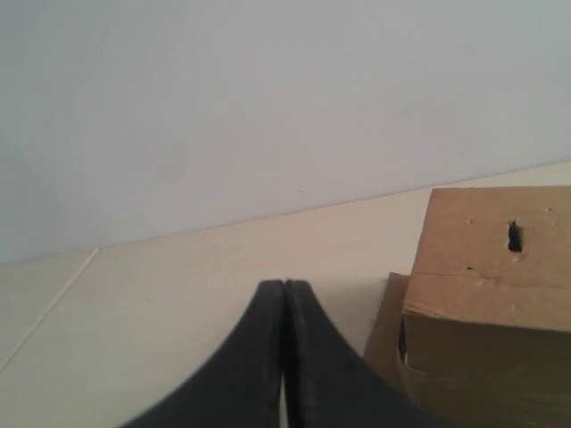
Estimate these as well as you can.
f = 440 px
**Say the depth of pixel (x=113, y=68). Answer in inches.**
Around 23 inches.

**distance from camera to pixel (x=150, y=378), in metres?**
Depth: 0.42 metres.

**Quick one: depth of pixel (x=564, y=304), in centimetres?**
I'd estimate 26 centimetres.

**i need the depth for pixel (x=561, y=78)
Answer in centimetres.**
It's 60 centimetres away.

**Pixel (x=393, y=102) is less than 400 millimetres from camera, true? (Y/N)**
N

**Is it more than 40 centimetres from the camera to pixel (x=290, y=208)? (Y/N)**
Y

